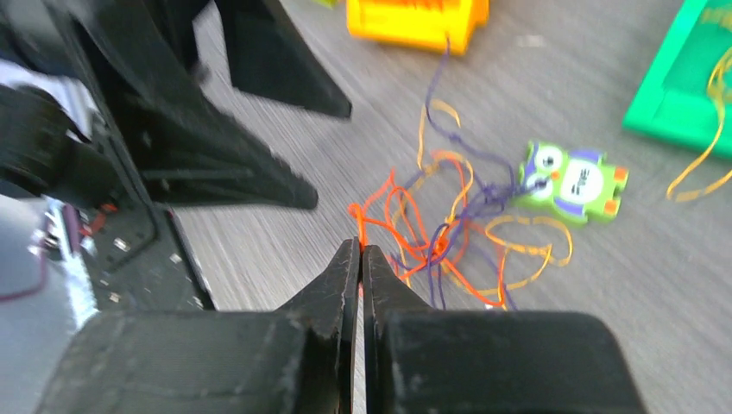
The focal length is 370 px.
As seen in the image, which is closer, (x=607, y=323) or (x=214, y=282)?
(x=607, y=323)

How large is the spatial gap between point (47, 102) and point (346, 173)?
0.275m

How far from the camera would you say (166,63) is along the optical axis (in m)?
0.128

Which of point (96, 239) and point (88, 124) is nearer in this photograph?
point (96, 239)

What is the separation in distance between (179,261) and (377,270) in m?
0.315

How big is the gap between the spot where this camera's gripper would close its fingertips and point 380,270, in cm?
4.1

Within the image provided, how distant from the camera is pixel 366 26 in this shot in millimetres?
355

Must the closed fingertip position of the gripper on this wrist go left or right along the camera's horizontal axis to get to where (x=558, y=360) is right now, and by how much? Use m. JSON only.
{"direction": "right", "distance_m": 0.020}

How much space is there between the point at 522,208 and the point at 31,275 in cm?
52.0

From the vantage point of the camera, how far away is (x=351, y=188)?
1.104ft

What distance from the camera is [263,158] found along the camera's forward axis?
0.534ft

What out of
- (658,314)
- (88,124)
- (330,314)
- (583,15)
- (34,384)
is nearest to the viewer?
(330,314)

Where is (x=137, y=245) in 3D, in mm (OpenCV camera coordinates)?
(-233, 38, 374)

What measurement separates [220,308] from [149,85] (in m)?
0.255

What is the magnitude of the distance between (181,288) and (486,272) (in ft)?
0.898

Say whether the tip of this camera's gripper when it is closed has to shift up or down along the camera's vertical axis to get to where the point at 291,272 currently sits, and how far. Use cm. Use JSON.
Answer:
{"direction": "down", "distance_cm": 3.9}

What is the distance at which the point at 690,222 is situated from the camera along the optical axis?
0.251 metres

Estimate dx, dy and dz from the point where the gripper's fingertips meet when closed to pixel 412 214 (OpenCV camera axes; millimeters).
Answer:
(40, -12, 162)

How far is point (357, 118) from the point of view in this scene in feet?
1.187

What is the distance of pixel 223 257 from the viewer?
1.149ft

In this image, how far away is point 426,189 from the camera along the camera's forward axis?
12.42 inches

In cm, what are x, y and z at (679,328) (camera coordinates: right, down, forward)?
(19.7, 7.6, 23.3)

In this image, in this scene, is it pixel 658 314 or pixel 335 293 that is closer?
pixel 335 293

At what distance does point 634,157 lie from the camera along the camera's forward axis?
27.6 centimetres

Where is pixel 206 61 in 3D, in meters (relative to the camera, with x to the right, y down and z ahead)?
(-0.200, -0.182, 0.460)

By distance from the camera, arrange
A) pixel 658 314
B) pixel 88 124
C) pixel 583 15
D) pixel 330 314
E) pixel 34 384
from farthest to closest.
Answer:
1. pixel 88 124
2. pixel 34 384
3. pixel 583 15
4. pixel 658 314
5. pixel 330 314

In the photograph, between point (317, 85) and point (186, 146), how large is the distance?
3.56 inches
